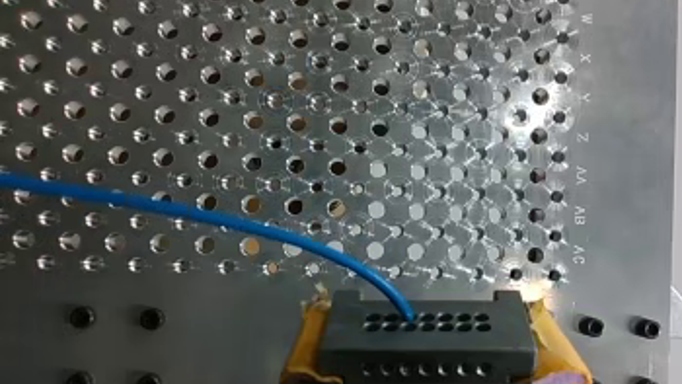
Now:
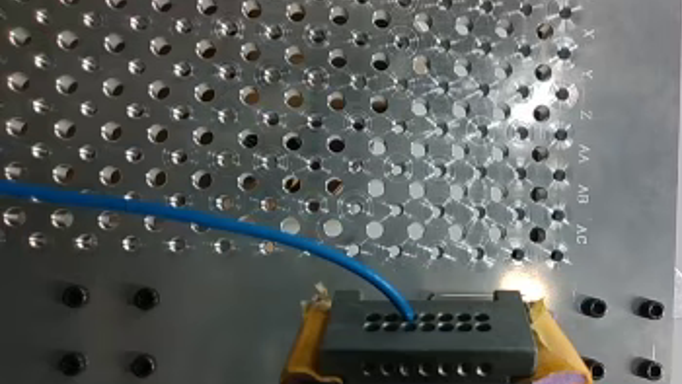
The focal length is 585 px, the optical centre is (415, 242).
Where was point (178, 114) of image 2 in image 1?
[183, 138]
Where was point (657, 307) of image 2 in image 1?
[653, 326]
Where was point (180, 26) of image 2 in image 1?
[185, 52]
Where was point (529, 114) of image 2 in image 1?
[526, 136]
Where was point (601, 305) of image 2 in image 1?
[598, 324]
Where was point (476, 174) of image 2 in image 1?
[475, 195]
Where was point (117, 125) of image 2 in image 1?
[124, 149]
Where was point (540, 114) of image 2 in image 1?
[538, 136]
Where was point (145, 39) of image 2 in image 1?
[151, 66]
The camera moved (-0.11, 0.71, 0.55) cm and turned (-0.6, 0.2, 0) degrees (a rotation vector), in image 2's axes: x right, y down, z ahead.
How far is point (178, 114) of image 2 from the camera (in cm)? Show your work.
Match in image 1: (183, 138)
Lens distortion: small
With the camera's turn undone = (183, 138) rotated by (0.6, -0.2, 0) degrees = (180, 132)
Parallax in y = 132 - 114 = 18 px
Pixels from centre = 132 - 242 = -110 px
Depth = (focal length · move down - pixels from centre · move ahead) / parallax = (585 · 0.71 - (-110) · 0.55) / 18 = (415.35 - (-60.5)) / 18 = 475.85 / 18 = 26.4 cm
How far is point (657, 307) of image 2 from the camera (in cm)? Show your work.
Match in image 1: (653, 326)
Lens distortion: small
With the camera's turn undone = (653, 326) rotated by (0.6, -0.2, 0) degrees = (650, 320)
Parallax in y = 320 - 307 = 13 px
Pixels from centre = 320 - 242 = 78 px
Depth = (focal length · move down - pixels from centre · move ahead) / parallax = (585 · 0.71 - 78 · 0.55) / 13 = (415.35 - 42.9) / 13 = 372.45 / 13 = 28.6 cm
